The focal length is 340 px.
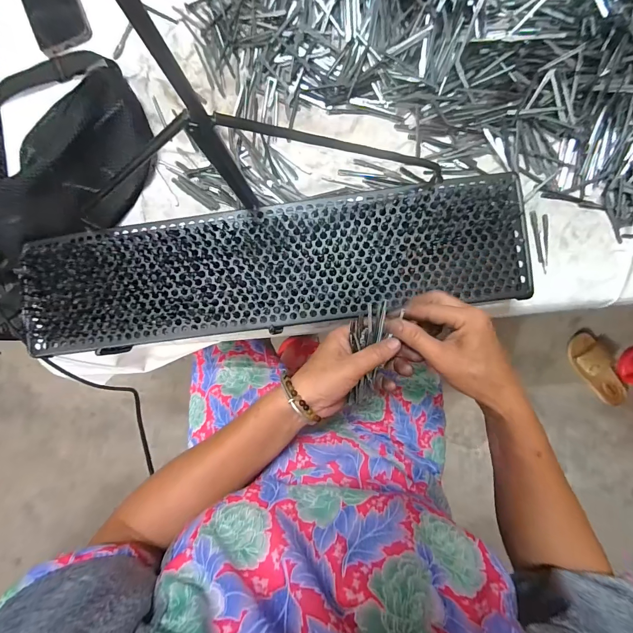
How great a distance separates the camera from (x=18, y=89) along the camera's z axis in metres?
0.47

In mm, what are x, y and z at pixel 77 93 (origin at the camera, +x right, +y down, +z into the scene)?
(-286, -266, 405)

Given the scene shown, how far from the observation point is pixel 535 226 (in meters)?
0.45

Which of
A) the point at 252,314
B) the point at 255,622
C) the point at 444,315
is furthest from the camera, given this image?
the point at 252,314

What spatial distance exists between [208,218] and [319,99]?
0.755ft

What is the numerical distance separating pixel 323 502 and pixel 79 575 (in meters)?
0.18

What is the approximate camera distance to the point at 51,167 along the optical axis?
405mm

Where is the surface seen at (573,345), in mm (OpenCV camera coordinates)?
(792, 90, 1046)

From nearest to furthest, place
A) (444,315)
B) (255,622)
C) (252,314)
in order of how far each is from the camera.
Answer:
(255,622)
(444,315)
(252,314)

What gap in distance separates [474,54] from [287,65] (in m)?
0.24

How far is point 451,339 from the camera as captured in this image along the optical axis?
12.49 inches

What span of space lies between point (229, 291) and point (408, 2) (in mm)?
438

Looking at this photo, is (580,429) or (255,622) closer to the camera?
(255,622)

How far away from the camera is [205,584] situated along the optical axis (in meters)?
0.23

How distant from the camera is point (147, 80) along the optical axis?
469mm

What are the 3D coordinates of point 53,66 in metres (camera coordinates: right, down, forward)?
(-0.361, -0.344, 0.465)

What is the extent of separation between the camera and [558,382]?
3.454ft

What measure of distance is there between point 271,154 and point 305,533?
0.44 metres

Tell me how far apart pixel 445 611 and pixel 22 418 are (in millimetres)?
1331

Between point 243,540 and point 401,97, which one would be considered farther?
point 401,97

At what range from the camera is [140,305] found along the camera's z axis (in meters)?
0.40

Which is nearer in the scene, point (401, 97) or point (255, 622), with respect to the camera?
point (255, 622)

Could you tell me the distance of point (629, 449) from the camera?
1.05 metres
